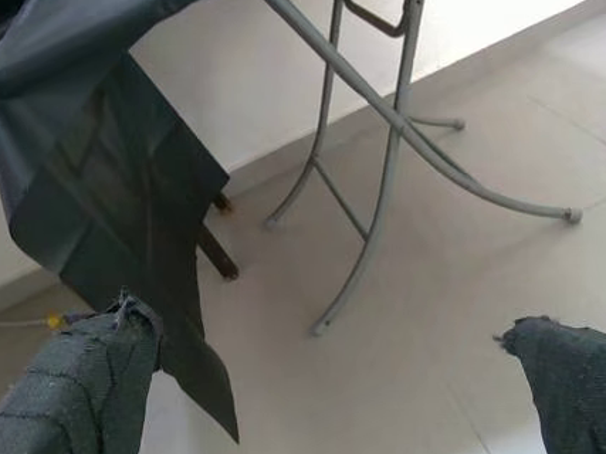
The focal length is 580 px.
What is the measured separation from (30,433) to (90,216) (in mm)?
610

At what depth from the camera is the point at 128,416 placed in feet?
0.276

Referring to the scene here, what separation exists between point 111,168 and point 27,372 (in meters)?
0.830

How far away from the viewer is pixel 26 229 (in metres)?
0.559

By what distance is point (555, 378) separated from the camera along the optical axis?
0.289 feet

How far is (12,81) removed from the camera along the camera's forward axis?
53.5 centimetres

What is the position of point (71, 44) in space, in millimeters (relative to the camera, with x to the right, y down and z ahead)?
(-211, -166, 537)

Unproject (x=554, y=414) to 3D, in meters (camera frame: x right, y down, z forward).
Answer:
(0.040, 0.030, 0.089)

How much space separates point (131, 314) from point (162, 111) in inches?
45.21

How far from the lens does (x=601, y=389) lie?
2.97 inches

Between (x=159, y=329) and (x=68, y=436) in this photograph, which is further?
(x=159, y=329)

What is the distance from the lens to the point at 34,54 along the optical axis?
21.13 inches

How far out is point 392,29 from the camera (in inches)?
37.28

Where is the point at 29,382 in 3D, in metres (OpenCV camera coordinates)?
(-0.034, 0.019, 0.071)

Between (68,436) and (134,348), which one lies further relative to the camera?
(134,348)

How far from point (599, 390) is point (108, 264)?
633 mm

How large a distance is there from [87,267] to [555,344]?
60.0cm

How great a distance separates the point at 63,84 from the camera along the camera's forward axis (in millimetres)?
555

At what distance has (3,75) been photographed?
0.532 metres
